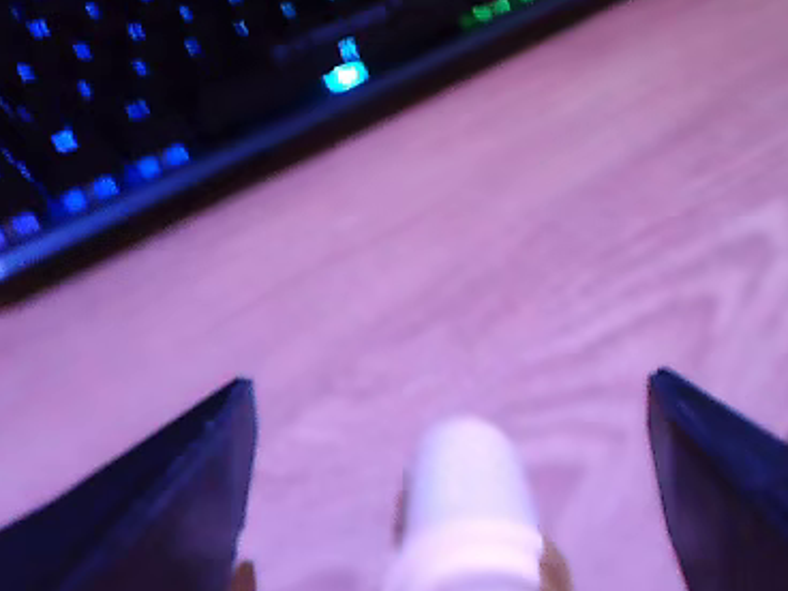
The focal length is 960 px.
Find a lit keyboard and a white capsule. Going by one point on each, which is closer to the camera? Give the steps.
Lit keyboard: at (294, 11), depth ≈ 33.2 cm
White capsule: at (465, 544), depth ≈ 17.7 cm
Compare the depths: 17.7 < 33.2
Closer to the camera: white capsule
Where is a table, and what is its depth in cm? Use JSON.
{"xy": [744, 204], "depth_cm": 31.0}
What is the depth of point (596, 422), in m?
0.242
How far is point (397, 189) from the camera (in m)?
0.318
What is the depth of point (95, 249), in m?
0.294
